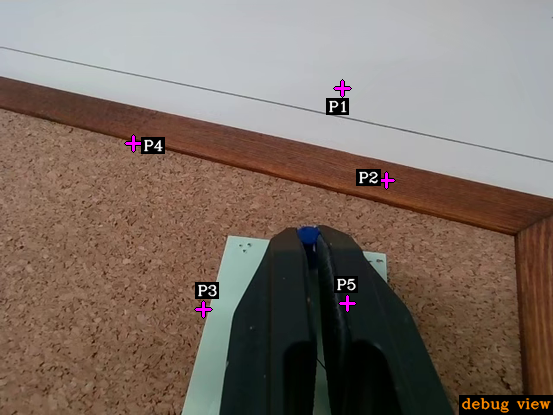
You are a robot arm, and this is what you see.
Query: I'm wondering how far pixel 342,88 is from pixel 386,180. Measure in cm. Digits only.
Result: 7.3
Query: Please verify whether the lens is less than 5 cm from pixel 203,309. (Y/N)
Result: N
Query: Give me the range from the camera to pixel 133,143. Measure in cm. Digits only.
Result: 13.8
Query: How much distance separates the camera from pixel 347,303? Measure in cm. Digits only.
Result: 6.6
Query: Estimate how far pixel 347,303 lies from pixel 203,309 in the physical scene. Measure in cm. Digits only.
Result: 4.8
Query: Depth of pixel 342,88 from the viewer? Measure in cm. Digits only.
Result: 17.3
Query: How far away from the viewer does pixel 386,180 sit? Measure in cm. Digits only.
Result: 12.1
